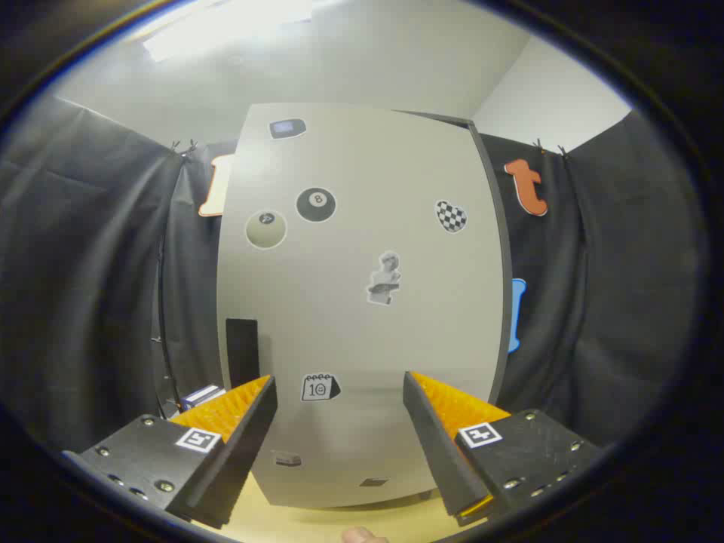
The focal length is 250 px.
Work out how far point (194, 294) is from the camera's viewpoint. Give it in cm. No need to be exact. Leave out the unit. 72
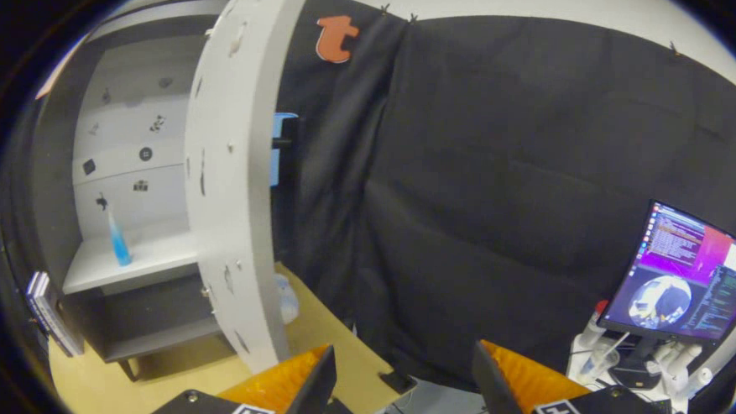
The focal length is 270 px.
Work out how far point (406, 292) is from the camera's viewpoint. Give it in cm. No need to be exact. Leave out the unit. 109
